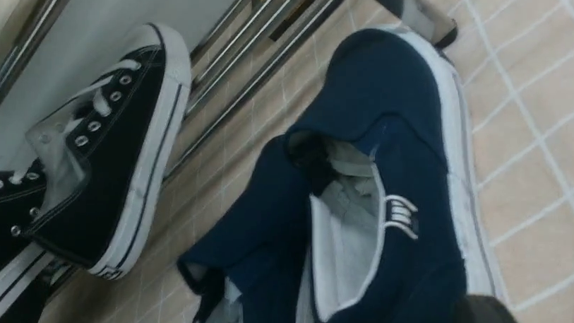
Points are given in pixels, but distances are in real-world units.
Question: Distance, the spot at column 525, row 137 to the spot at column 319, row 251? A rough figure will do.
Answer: ~125 mm.

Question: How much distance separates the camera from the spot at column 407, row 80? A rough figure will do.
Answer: ~387 mm.

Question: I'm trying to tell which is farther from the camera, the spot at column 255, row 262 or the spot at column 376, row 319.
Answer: The spot at column 255, row 262.

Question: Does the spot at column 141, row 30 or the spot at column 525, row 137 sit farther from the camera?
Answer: The spot at column 141, row 30.

